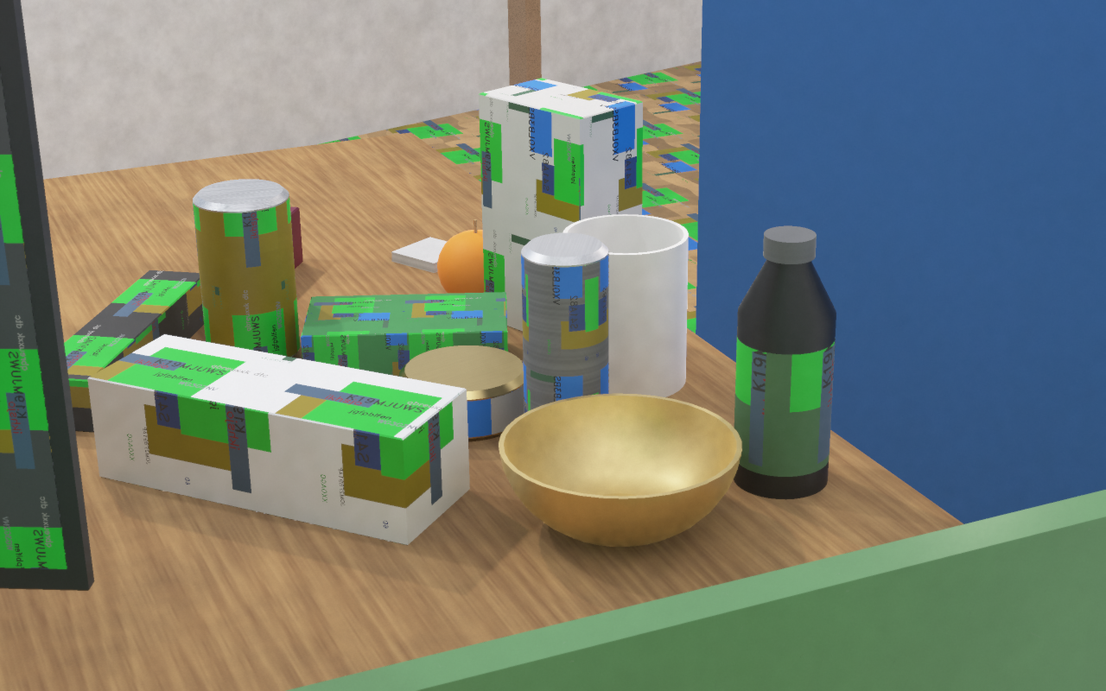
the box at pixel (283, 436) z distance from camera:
1.008 m
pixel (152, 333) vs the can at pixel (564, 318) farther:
Pixel (152, 333)
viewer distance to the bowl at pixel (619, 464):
1.061 m
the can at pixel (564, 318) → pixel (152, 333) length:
0.330 m
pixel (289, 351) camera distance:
1.242 m
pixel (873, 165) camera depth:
1.656 m
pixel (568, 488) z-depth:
1.045 m
